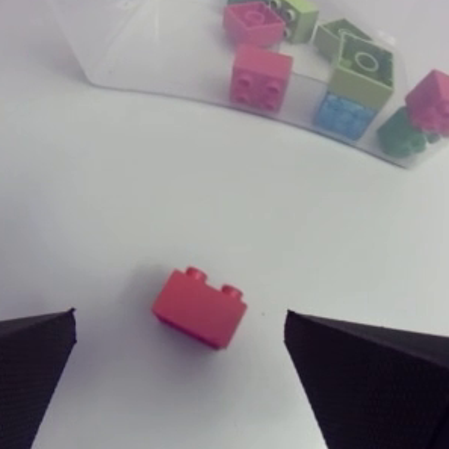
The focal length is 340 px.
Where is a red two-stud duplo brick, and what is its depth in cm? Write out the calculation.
Location: (201, 306)
Edges: (162, 287), (238, 325)
Apparent span = √((238 − 162)² + (325 − 287)²) = 85 px
True span ≈ 3.2 cm
Depth = focal length × true span / apparent span = 340 × 3.2 / 85 = 12.8 cm
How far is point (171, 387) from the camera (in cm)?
14.3
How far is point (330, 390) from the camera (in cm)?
7.5
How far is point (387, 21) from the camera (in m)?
0.101
